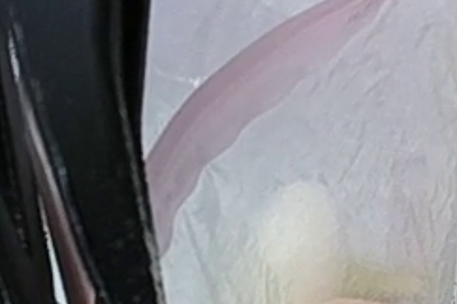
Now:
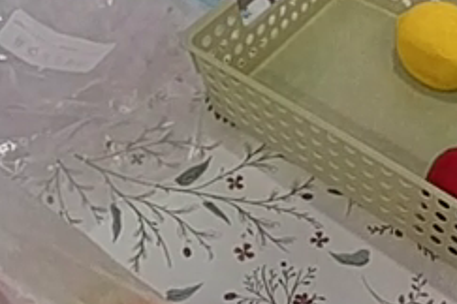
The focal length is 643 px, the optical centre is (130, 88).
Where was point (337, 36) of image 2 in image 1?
out of view
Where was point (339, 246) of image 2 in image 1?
out of view
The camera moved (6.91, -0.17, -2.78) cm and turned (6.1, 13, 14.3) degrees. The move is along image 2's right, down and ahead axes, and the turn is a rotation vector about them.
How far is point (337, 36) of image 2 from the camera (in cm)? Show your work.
Match in image 1: out of view, so can't triangulate
Depth by eye ≈ 56.2 cm
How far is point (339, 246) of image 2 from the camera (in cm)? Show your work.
Match in image 1: out of view, so can't triangulate
Depth by eye ≈ 42.6 cm
